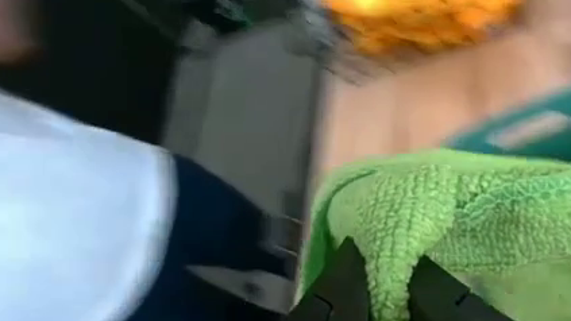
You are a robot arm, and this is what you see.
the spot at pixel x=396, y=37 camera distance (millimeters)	549
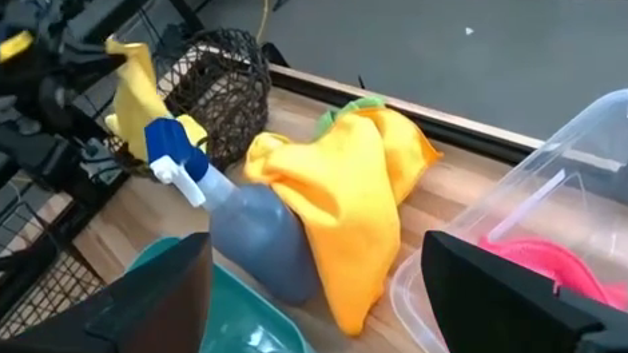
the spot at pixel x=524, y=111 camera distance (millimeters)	1592
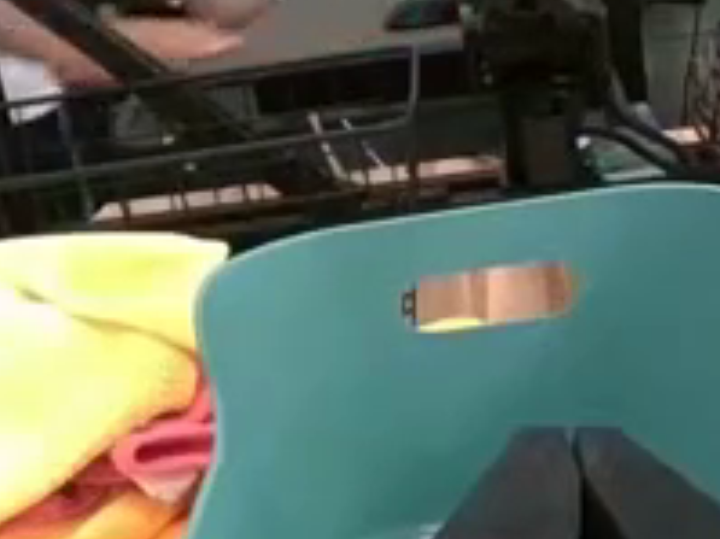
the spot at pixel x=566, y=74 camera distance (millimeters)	697
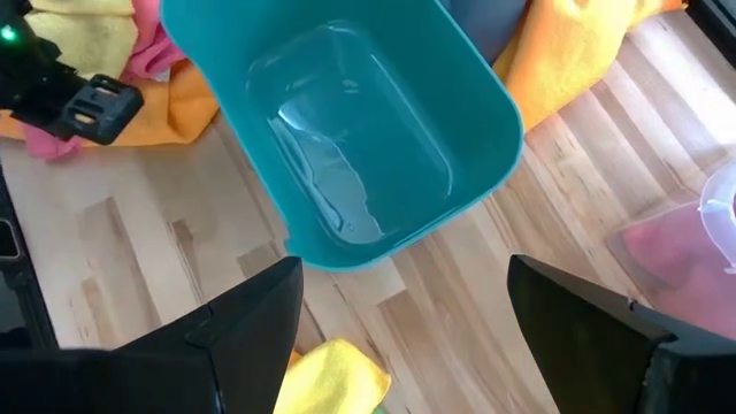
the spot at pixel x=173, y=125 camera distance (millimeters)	385
